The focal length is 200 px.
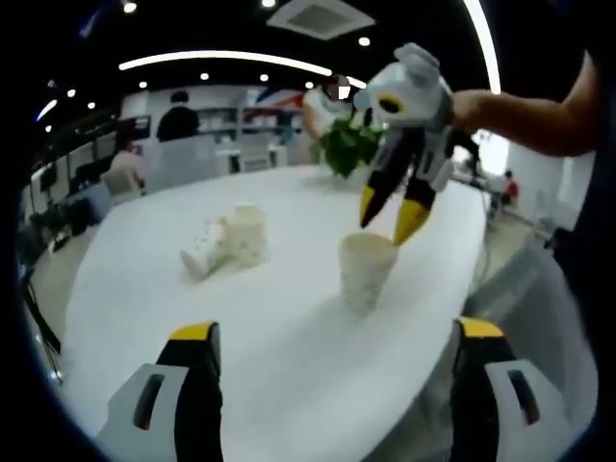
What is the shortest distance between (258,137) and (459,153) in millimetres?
4669

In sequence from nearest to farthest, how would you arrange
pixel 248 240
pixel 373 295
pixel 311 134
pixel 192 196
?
1. pixel 373 295
2. pixel 248 240
3. pixel 192 196
4. pixel 311 134

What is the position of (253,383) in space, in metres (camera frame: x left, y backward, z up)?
(0.079, -0.164, -0.154)

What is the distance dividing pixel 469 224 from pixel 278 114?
571.8cm

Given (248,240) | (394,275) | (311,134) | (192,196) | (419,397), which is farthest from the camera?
(311,134)

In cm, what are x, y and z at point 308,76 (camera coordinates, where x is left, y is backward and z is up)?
(61.3, -484.4, 487.8)

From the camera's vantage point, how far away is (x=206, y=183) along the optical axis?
0.89m

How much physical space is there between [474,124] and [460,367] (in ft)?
0.78

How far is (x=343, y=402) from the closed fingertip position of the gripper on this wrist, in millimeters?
121

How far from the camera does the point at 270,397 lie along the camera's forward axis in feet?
0.50

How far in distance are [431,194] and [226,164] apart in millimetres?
2908

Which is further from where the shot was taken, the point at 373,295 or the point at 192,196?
the point at 192,196

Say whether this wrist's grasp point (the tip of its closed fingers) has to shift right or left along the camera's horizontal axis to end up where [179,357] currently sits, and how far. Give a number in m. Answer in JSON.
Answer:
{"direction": "left", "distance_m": 0.059}

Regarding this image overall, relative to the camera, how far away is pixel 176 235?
1.362 ft

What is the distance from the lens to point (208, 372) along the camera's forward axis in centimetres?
6.0

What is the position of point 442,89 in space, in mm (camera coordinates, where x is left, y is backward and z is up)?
(-108, -135, 139)

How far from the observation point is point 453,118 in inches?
6.38

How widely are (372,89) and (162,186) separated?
112.9cm

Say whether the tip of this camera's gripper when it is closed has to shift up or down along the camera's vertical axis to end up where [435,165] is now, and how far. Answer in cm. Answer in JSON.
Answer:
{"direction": "up", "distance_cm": 11.9}

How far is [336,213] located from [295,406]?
1.683ft

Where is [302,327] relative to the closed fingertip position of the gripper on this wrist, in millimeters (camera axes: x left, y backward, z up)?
(30, -119, -66)

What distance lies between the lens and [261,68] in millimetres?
3881

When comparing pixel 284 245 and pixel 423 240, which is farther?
pixel 423 240

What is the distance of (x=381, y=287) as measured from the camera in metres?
0.25

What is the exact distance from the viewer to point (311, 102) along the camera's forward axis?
4.545ft

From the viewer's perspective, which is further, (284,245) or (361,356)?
(284,245)

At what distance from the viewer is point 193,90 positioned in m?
3.10
